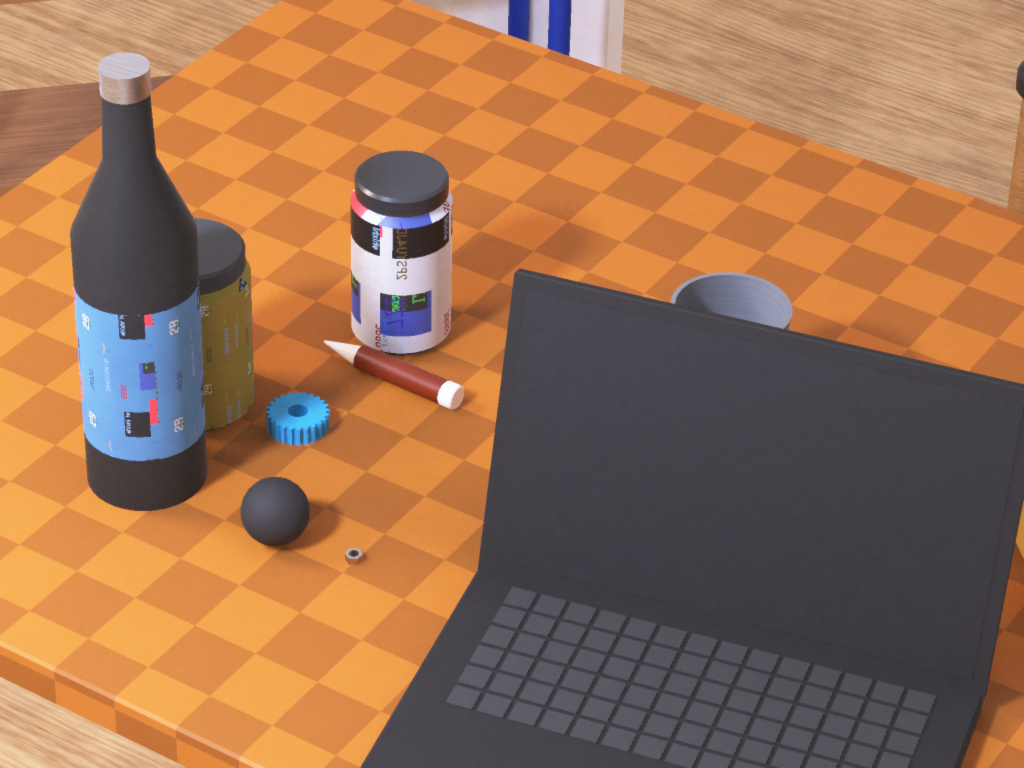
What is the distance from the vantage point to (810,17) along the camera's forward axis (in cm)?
434.5

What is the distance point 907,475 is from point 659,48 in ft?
8.068

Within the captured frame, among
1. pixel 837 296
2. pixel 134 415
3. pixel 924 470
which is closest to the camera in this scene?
pixel 924 470

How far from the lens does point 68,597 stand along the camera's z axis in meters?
1.963

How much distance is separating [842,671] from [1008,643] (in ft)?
0.369

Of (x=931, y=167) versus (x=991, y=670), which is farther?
(x=931, y=167)

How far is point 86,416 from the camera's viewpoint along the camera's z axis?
2.011m

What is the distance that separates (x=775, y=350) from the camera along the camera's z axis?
1.865 metres

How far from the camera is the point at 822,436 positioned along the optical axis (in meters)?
1.872

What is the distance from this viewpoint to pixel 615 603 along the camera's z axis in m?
1.951

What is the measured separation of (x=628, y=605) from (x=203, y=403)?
0.977 ft

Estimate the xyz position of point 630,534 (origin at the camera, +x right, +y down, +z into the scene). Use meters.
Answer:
(0.071, 0.090, 1.934)

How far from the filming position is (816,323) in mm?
2209

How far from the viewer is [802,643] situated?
6.298 feet

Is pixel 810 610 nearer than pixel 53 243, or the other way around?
pixel 810 610

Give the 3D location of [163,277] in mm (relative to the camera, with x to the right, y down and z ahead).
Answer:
(-207, -63, 1931)

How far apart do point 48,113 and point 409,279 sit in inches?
48.01
